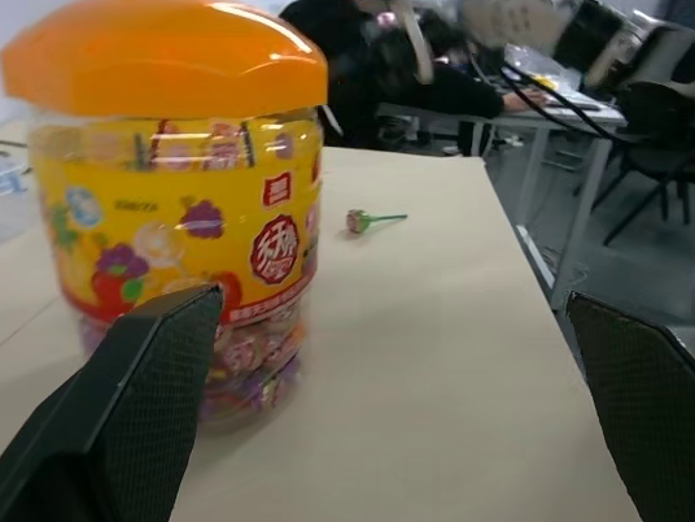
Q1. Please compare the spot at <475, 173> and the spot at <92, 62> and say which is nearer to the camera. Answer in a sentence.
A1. The spot at <92, 62> is closer.

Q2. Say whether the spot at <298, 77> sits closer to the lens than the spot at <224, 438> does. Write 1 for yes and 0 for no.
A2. 1

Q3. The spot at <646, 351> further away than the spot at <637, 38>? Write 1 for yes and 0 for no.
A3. 0

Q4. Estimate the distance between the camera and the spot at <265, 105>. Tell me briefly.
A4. Somewhere near 19.6 cm.

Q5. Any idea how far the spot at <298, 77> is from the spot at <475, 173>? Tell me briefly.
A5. About 57.1 cm, straight-line.

